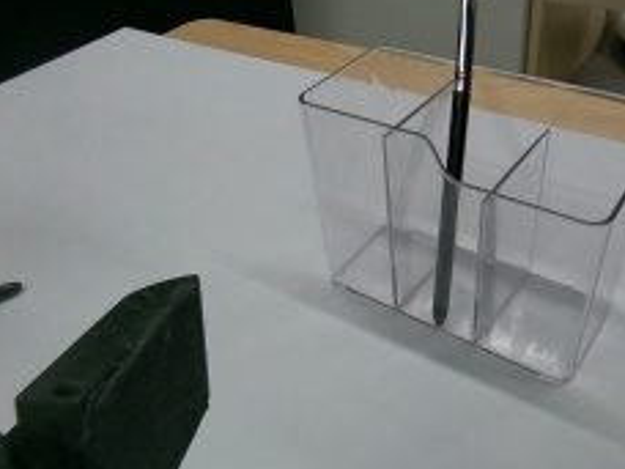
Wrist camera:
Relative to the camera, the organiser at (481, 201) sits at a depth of 8.1 in.
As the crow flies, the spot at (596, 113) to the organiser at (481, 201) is 2.5 in.
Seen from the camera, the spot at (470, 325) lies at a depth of 9.8 in.
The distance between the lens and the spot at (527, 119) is 9.6 in.
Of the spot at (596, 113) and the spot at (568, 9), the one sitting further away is the spot at (568, 9).
